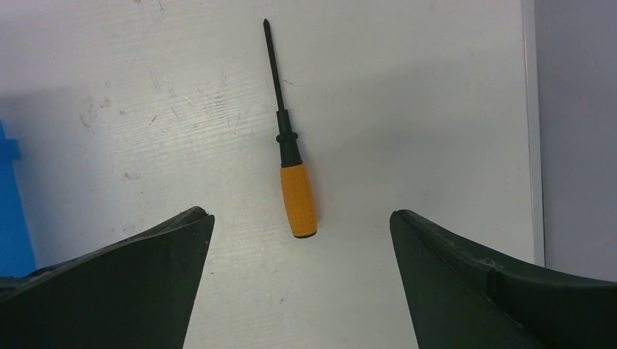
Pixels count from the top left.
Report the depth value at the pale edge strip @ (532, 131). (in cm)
26.0 centimeters
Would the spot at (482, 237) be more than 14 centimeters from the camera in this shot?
Yes
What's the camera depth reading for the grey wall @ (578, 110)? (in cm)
24.4 centimeters
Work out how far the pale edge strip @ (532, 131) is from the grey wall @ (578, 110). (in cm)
3.3 centimeters
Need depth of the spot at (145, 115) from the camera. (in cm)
23.9 centimeters
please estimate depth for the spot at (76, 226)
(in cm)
25.5 centimeters
